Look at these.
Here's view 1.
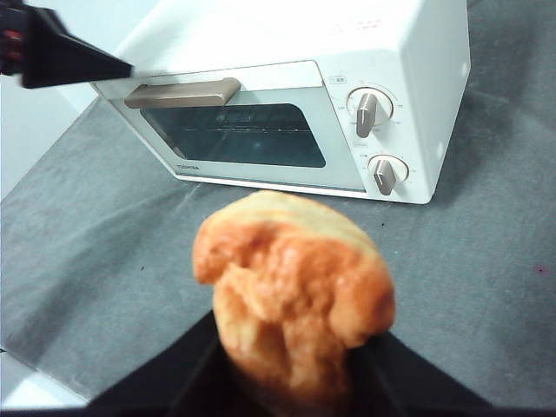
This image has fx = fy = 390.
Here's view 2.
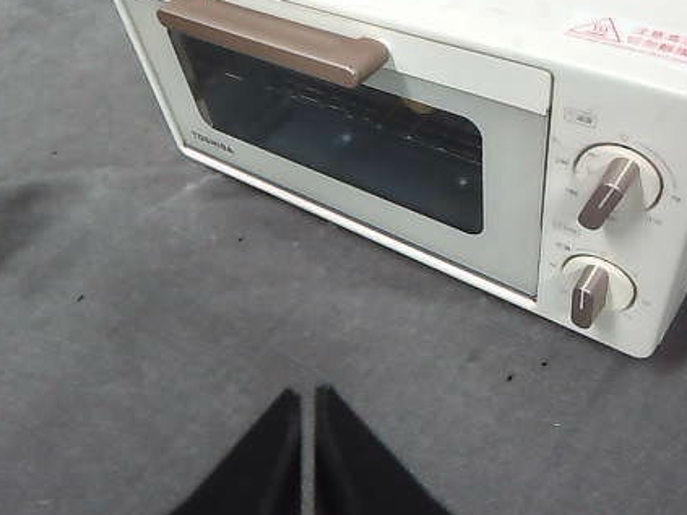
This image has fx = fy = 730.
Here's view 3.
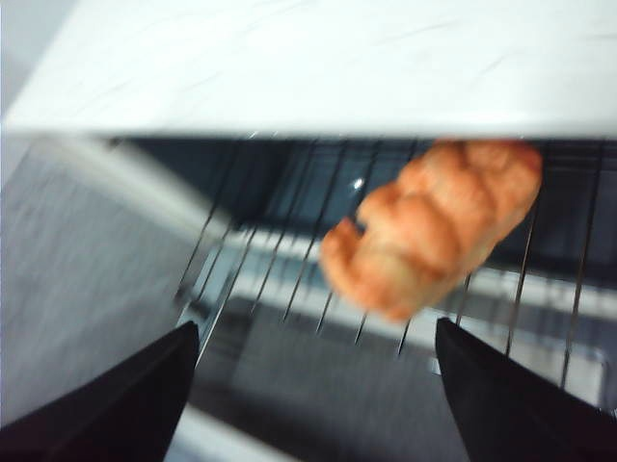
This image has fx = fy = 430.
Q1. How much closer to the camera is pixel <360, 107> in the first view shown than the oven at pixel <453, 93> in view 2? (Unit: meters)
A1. 0.049 m

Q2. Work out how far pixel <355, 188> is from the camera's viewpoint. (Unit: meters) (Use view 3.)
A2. 0.329 m

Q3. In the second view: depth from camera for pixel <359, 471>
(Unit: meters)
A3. 0.092 m

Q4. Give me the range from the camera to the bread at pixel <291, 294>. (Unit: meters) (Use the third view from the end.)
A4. 0.078 m

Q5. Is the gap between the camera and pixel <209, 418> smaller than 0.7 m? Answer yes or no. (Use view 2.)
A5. Yes

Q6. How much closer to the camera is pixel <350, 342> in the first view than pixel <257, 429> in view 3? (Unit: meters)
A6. 0.224 m

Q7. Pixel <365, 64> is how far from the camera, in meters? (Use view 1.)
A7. 0.279 m

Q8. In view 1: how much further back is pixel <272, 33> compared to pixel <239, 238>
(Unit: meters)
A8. 0.254 m

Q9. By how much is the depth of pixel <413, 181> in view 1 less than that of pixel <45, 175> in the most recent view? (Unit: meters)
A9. 0.241 m

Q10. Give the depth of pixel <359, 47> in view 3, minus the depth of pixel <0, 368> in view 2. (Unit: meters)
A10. -0.366 m

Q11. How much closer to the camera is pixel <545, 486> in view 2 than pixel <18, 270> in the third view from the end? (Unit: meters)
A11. 0.236 m

